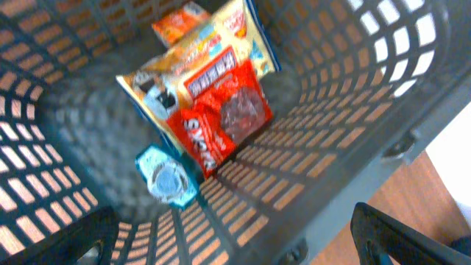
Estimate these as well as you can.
The span of the packet at (211, 126) from edge to edge is 8.8 cm.
In camera coordinates, the packet at (211, 126) has a depth of 32.1 cm.
The length of the packet at (211, 126) is about 13.6 cm.
